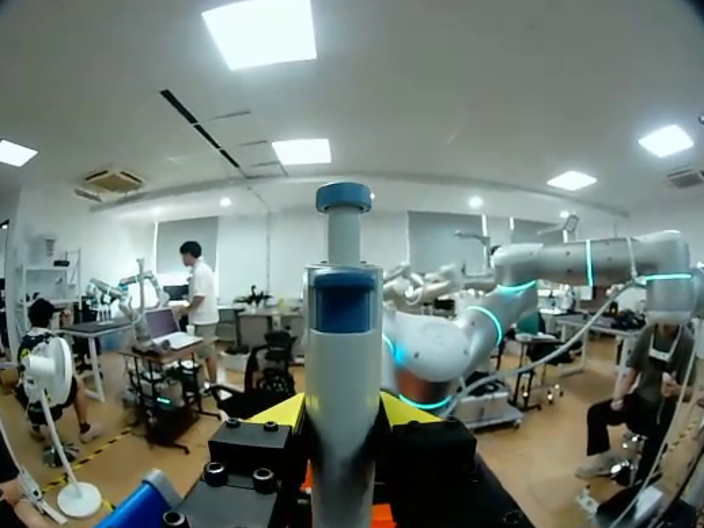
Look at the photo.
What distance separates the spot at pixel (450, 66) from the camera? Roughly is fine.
1.6 m
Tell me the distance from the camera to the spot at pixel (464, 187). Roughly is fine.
3.8 m
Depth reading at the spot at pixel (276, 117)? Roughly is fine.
2.3 m
